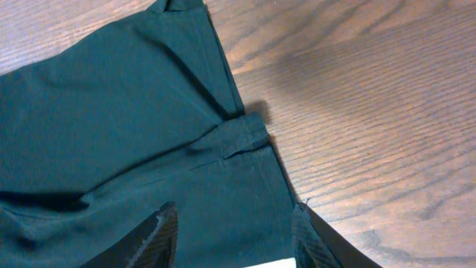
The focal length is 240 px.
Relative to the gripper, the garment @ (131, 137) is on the left.
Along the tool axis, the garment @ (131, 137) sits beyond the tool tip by 0.171m.
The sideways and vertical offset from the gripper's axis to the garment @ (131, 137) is 0.118m to the left and 0.045m down.
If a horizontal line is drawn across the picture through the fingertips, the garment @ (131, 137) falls above it.
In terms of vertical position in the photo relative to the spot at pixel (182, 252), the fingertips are further up.
